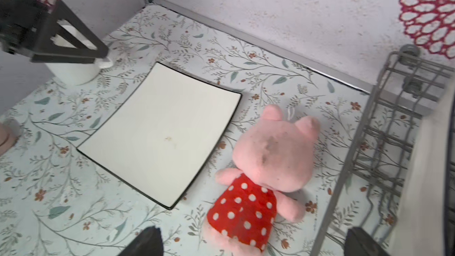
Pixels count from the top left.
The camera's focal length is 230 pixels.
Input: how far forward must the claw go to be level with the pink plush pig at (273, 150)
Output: approximately 7.2 in
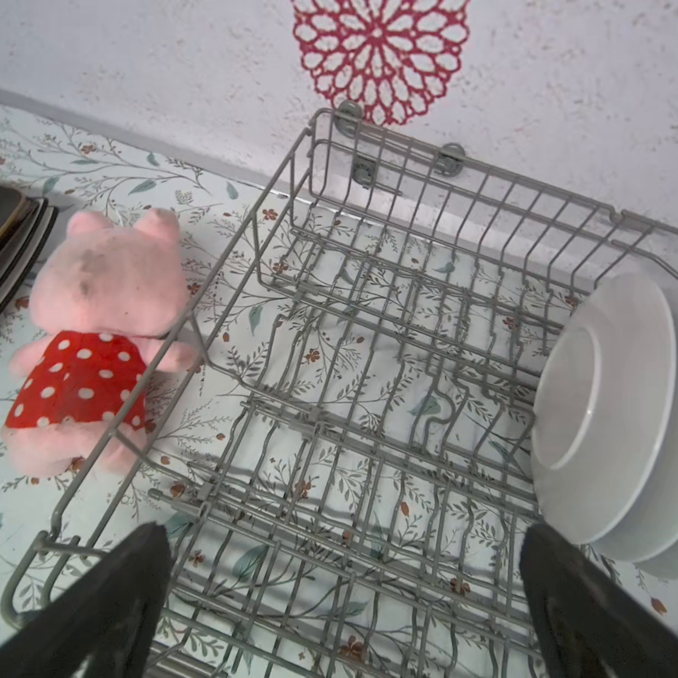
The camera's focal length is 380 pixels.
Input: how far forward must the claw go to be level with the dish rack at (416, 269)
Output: approximately 13.8 in
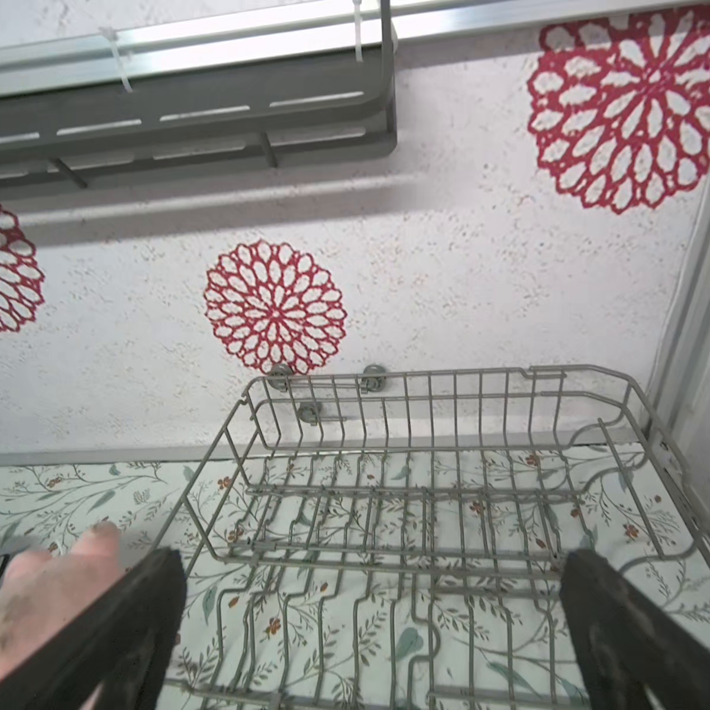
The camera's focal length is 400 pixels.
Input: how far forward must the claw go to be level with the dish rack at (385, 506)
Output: approximately 9.8 in
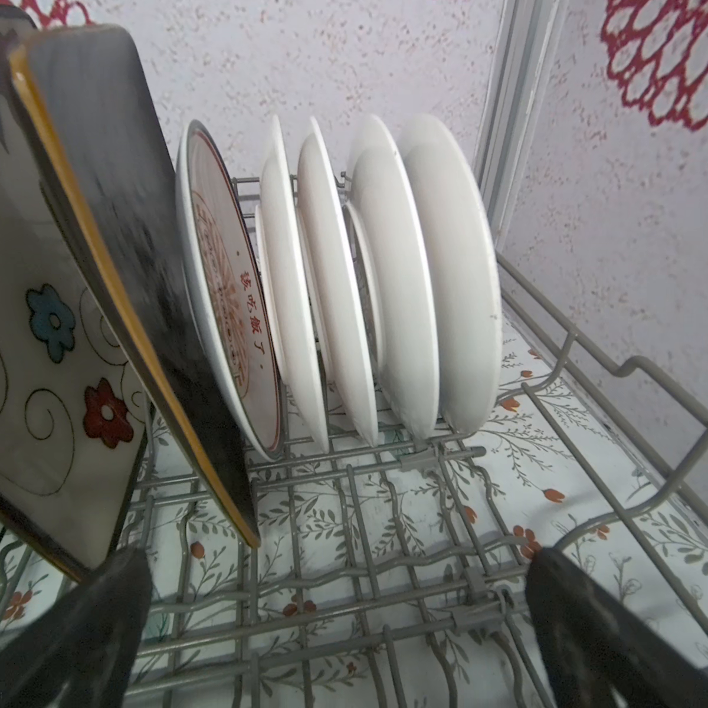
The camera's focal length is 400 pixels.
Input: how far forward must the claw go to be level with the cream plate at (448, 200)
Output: approximately 4.7 in
